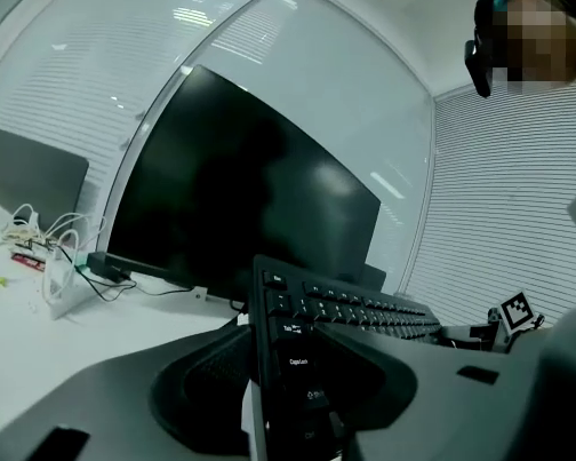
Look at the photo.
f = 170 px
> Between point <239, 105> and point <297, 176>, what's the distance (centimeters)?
18.0 cm
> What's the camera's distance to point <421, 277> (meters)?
0.744 m
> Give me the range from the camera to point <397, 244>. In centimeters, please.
77.2 cm
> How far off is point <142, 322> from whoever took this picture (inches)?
9.0 in
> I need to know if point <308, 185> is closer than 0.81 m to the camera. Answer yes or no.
yes
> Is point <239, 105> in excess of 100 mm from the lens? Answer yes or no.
yes
